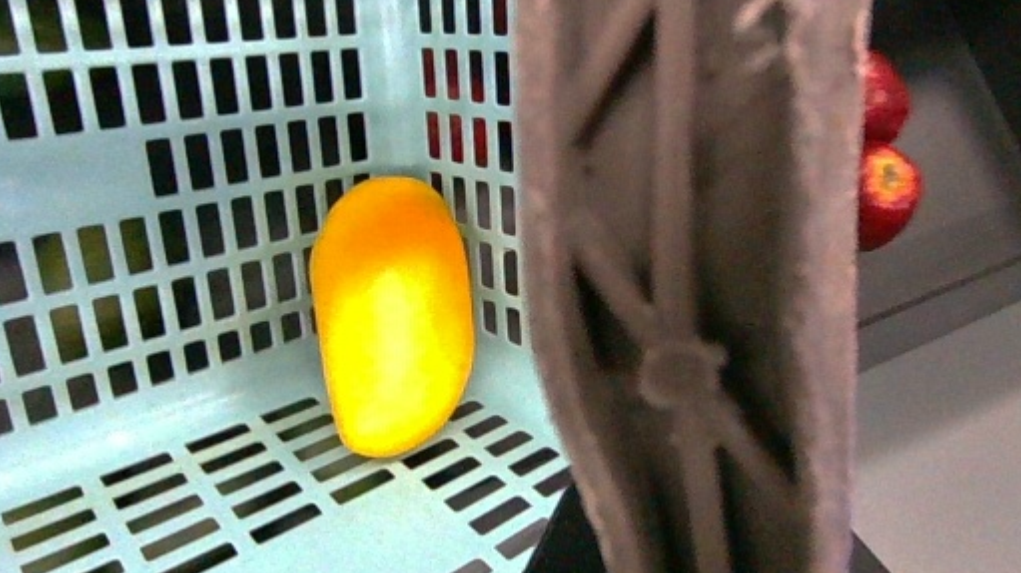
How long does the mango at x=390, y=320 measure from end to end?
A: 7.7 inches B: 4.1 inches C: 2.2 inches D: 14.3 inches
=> B: 4.1 inches
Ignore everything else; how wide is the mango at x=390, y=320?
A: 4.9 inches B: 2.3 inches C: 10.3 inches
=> B: 2.3 inches
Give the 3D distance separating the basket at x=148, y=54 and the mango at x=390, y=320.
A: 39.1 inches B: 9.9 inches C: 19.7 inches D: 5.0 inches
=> D: 5.0 inches
